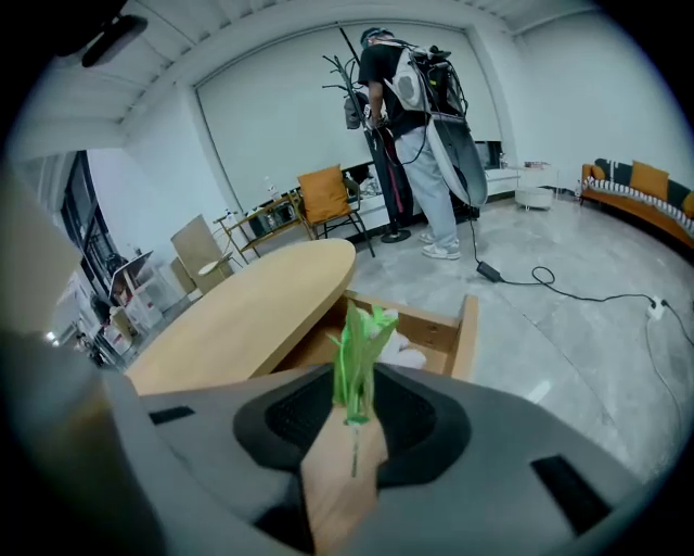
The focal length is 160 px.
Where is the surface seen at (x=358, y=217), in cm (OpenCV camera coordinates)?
(5.0, -47.3, 116.0)

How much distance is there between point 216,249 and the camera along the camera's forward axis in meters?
1.482

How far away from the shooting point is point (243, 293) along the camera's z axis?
1.018 ft

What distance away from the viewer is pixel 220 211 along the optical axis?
1.325 meters

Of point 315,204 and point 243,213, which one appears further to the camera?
point 243,213

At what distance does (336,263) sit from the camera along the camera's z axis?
272 millimetres

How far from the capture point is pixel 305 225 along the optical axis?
1263mm

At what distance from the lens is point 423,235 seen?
1.226m

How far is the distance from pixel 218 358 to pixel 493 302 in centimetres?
87.7

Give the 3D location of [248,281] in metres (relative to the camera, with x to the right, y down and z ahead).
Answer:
(-0.253, 0.000, 0.363)

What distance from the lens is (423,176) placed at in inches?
28.56

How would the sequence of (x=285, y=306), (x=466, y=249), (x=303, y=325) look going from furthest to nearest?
(x=466, y=249) > (x=285, y=306) > (x=303, y=325)

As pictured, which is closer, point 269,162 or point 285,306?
point 285,306

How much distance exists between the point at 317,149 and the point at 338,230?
86.6cm

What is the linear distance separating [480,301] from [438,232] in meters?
0.471

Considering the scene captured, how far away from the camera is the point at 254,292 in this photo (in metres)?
0.292

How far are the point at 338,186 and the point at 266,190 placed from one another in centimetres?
82.0
